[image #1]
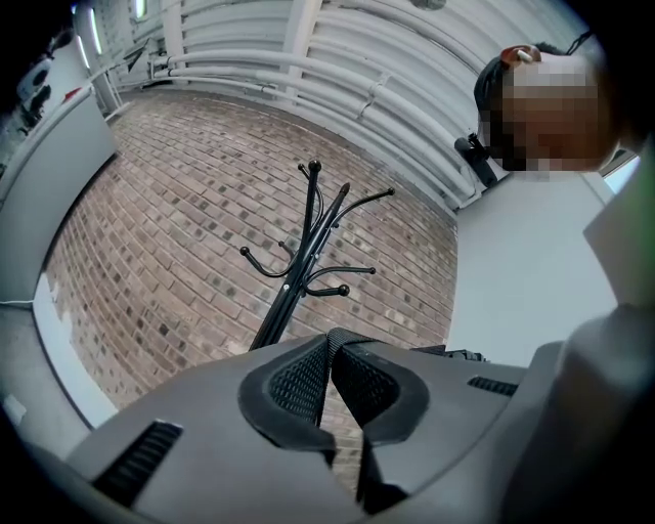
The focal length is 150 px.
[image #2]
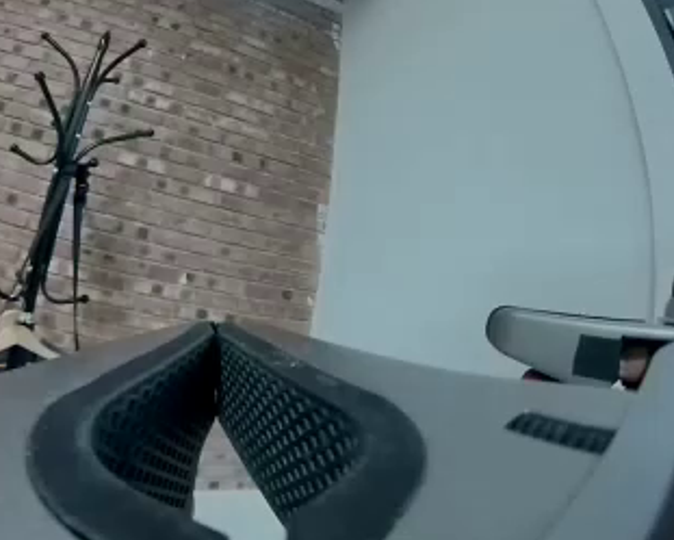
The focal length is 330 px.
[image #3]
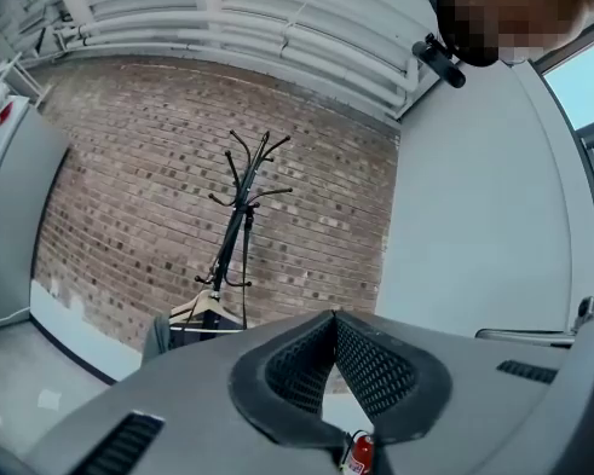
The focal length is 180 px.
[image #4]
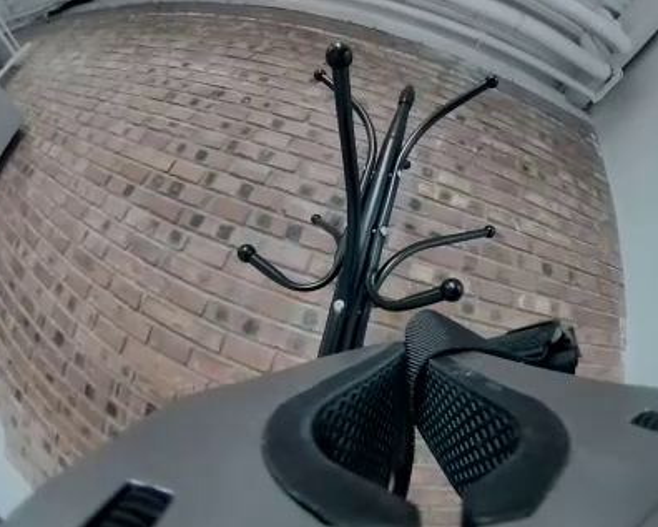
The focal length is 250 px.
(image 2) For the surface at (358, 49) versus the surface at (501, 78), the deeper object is the surface at (358, 49).
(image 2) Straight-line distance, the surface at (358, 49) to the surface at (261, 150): sixty-nine centimetres.
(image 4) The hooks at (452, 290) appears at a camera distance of twenty centimetres.
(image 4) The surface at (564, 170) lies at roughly sixty-four centimetres from the camera.
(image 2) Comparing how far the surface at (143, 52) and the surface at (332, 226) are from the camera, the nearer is the surface at (143, 52).
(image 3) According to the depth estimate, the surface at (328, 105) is one hundred twenty-four centimetres from the camera.
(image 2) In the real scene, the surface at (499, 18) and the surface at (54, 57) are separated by one hundred forty-eight centimetres, point to point.
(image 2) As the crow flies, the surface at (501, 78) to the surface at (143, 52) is one hundred nineteen centimetres.
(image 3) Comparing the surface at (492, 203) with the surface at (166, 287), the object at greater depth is the surface at (166, 287).
